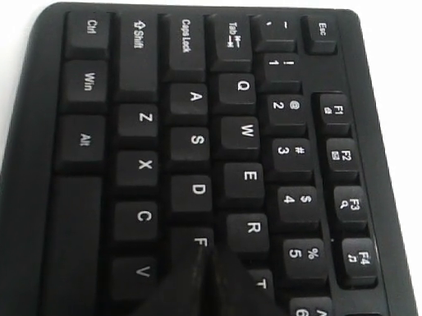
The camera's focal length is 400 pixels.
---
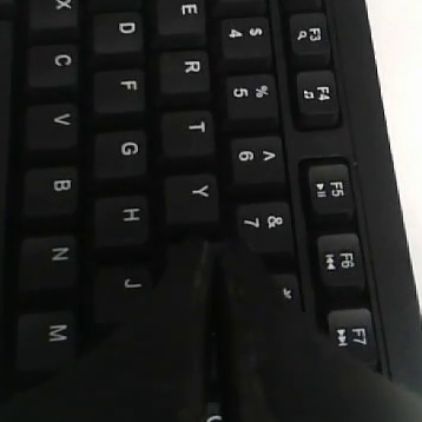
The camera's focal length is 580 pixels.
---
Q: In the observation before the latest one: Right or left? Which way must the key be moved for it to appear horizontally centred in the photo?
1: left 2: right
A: 2
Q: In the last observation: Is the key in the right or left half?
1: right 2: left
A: 1
